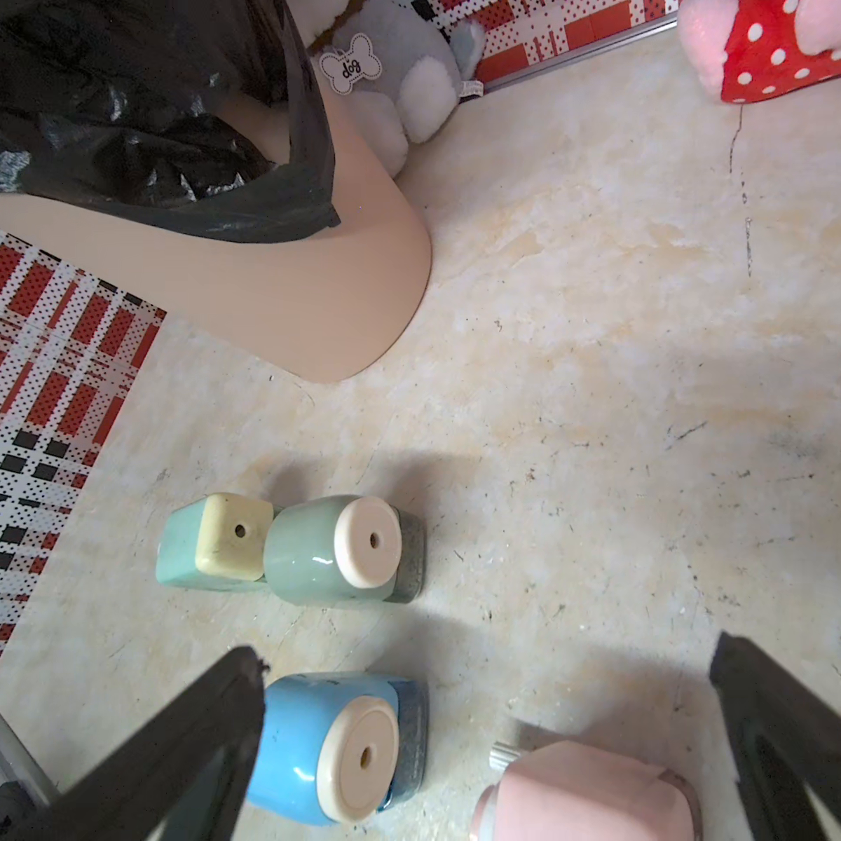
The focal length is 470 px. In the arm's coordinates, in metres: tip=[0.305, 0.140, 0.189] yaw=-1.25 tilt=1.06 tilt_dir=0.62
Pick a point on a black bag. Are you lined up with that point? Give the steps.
Black bag: at (122, 85)
Going straight down, the gripper lands at: (658, 695)
Gap right in the picture ≈ -0.154 m
Gap up in the picture ≈ 0.225 m
Picture right, in the arm's axes = (cos(yaw), sin(yaw)) = (cos(-1.25), sin(-1.25)) = (0.315, -0.949)
Picture up, in the arm's axes = (-sin(yaw), cos(yaw)) = (0.949, 0.315)
Move = gap right × picture right + gap up × picture up = -0.154 × (0.315, -0.949) + 0.225 × (0.949, 0.315) = (0.165, 0.217) m
Goal = tip + move = (0.305, 0.140) + (0.165, 0.217) = (0.470, 0.357) m
Distance to move = √(0.165² + 0.217²) = 0.273 m
Lined up (within 0.02 m)? 0.273 ≥ 0.02, so no
